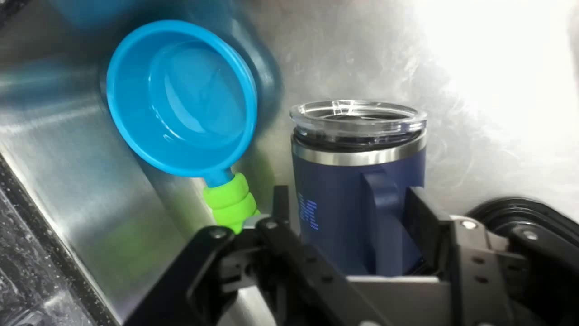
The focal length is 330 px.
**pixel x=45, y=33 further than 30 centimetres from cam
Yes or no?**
no

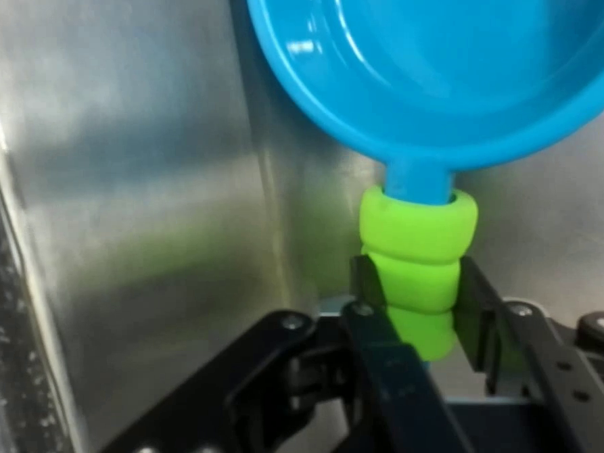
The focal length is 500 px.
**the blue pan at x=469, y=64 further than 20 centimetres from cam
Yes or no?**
no

